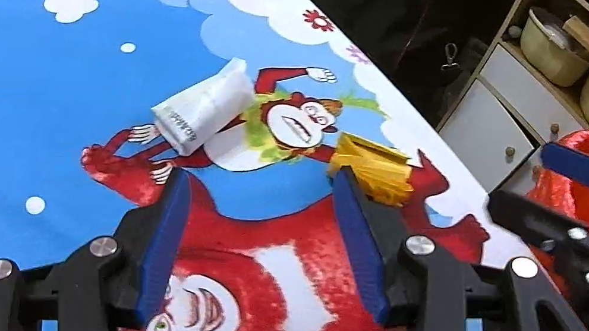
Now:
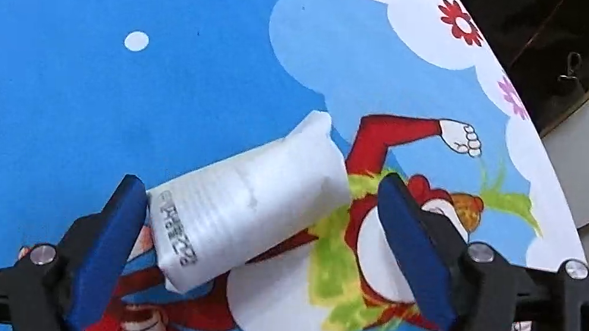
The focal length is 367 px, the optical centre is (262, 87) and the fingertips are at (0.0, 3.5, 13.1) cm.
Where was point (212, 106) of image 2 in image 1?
[177, 73]
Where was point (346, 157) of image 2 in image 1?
[253, 85]
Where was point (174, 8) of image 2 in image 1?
[143, 31]
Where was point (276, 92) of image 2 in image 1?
[210, 63]
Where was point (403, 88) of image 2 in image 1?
[282, 56]
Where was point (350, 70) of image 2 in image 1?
[249, 50]
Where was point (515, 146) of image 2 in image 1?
[361, 78]
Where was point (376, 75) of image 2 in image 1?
[265, 51]
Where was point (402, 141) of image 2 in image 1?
[284, 78]
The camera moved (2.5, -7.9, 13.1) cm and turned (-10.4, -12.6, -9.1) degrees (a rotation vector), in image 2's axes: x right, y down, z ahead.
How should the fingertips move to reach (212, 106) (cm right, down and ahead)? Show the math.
Same point in image 1: (177, 73)
Lens distortion: small
Corrected for the turn = (177, 73) rotated by (10.4, 12.6, 9.1) degrees = (267, -1)
Shift in y = -1 − 106 = -107 px
Pixels from centre = -1 − 87 = -88 px
Depth = (focal length × move down − pixels from centre × move ahead) / shift = (367 × (-7.9) − (-88) × 13.1) / (-107) = (-2899.3 − (-1152.8)) / (-107) = -1746.5 / (-107) = 16.3 cm
Right of the camera = (x − centre x) × depth / focal length = (212 − 262) × 16.3 / 367 = -2.2 cm
Down from the camera = (y − centre y) × depth / focal length = (106 − 87) × 16.3 / 367 = 0.8 cm
From the fingertips = (right, down, depth) − fingertips = (-2.2, 0.8, 16.3) − (0.0, 3.5, 13.1) = (-2.2, -2.7, 3.2) cm
Between the fingers? no
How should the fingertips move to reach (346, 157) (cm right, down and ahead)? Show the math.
Same point in image 1: (253, 85)
Lens distortion: small
Corrected for the turn = (253, 85) rotated by (10.4, 12.6, 9.1) degrees = (341, 22)
Shift in y = 22 − 157 = -135 px
Pixels from centre = 22 − 87 = -65 px
Depth = (focal length × move down − pixels from centre × move ahead) / shift = (367 × (-7.9) − (-65) × 13.1) / (-135) = (-2899.3 − (-851.5)) / (-135) = -2047.8 / (-135) = 15.2 cm
Right of the camera ≈ 3.6 cm
Down from the camera ≈ 3.0 cm
From the fingertips = (right, down, depth) − fingertips = (3.6, 3.0, 15.2) − (0.0, 3.5, 13.1) = (3.6, -0.5, 2.1) cm
Between the fingers? no
